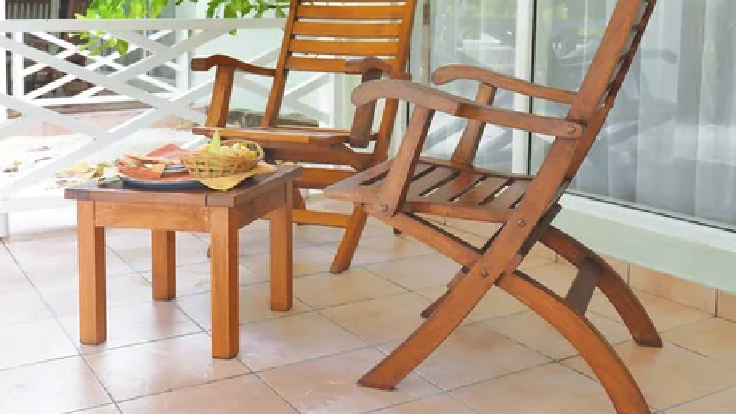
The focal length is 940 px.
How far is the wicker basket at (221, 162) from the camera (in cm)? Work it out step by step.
Edge pixels: (183, 164), (262, 150)
True size ≈ 20.9 cm
Size in the image = √((262 - 183)² + (164 - 150)²) = 80 px
Distance = focal length · true size / size in the image = 940 · 20.9 / 80 = 245.6 cm
